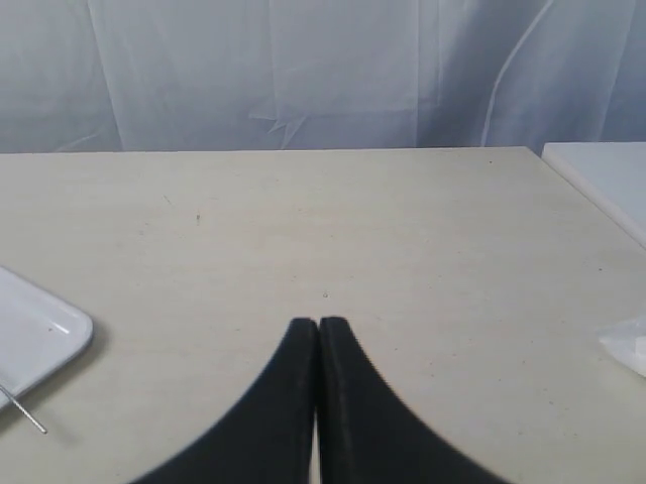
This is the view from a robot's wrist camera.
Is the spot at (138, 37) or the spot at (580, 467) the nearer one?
The spot at (580, 467)
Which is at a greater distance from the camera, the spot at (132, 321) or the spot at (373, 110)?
The spot at (373, 110)
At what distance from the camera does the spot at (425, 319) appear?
~15.6 in
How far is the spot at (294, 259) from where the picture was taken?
~18.2 in
